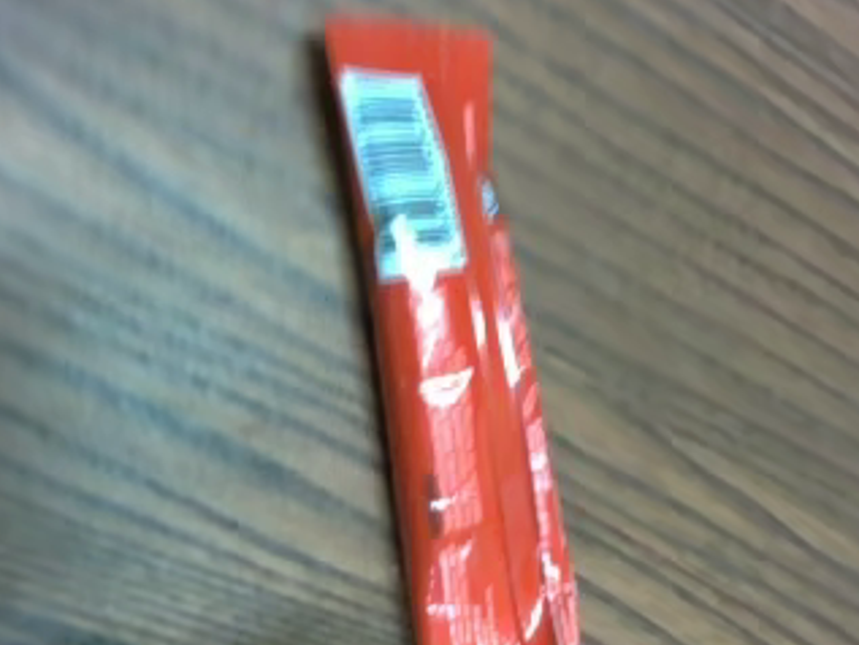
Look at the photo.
(1) Check the length of the white barcode label at x=396, y=155. [m]
Solution: Around 0.031 m, longest side.
(2) Estimate the distance between the camera and the long red packet at x=470, y=445. [m]
Solution: 0.146 m or so.
(3) Depth to the white barcode label at x=396, y=155, please. [m]
Solution: I'd estimate 0.139 m.
(4) Ignore everything else; how wide is the white barcode label at x=396, y=155, in m?
Solution: Looks like 0.014 m.
(5) If I drew a straight line from the long red packet at x=470, y=445 to the white barcode label at x=396, y=155, how long would it be, in m?
Solution: It's about 0.048 m.
